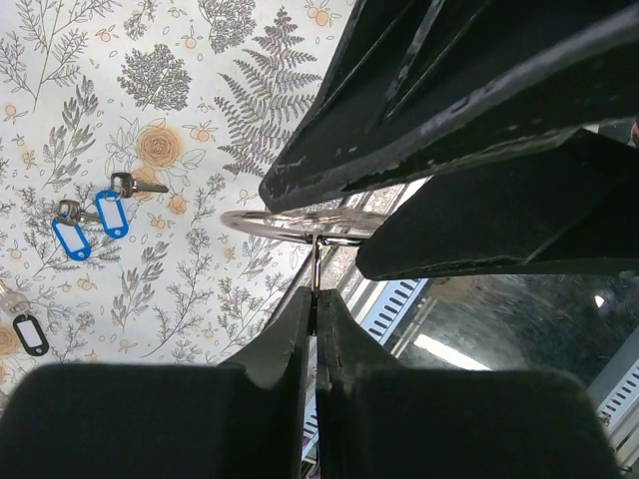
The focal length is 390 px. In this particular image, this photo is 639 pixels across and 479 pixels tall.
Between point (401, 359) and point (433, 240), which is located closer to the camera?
point (433, 240)

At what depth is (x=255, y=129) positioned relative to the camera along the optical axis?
0.37m

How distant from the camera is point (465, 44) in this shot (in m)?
0.07

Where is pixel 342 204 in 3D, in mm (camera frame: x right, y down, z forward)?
(22, -43, 407)

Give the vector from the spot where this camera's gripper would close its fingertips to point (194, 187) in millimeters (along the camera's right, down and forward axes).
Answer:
(-122, -75, 231)

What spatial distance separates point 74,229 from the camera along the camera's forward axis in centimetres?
37.3

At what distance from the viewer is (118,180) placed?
0.37 metres

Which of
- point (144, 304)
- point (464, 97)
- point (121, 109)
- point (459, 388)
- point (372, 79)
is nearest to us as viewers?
point (459, 388)

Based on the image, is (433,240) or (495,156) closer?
(495,156)

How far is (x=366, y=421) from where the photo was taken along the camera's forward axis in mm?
31

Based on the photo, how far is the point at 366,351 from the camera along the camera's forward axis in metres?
0.08

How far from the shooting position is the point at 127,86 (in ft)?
1.14

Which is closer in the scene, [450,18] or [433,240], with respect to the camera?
[450,18]

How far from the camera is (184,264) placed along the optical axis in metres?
0.40

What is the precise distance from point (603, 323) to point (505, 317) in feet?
0.47

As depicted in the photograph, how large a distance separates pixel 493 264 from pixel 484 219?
0.047ft

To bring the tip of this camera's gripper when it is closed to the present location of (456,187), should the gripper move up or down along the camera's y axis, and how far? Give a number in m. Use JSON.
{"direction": "up", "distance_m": 0.037}

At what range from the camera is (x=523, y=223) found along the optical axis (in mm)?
107

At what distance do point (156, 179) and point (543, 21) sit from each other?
37.0 cm

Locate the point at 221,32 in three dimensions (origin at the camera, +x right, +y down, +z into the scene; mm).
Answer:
(-91, -192, 348)

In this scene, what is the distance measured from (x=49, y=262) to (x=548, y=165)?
43.2cm

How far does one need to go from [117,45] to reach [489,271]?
1.217 feet

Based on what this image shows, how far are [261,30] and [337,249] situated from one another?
0.737 ft

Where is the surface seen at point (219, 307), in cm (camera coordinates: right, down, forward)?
(-11.1, 6.8, 41.8)

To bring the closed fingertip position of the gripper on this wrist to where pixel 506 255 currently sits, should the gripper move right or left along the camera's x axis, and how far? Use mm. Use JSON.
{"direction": "right", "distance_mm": 54}

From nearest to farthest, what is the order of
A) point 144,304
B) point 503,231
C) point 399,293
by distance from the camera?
1. point 503,231
2. point 144,304
3. point 399,293

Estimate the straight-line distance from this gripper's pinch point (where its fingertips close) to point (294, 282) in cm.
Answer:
27.5
